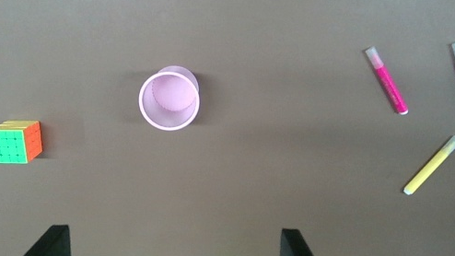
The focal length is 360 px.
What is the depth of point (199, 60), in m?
0.609
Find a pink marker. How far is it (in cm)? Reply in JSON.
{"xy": [389, 84], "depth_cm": 59.9}
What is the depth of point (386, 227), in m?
0.677
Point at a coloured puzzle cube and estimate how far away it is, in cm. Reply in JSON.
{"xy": [16, 139], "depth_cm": 59.5}
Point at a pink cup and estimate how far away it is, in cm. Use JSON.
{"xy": [169, 93], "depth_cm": 61.6}
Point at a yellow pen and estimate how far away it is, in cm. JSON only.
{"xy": [451, 144], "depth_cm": 62.3}
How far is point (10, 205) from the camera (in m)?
0.693
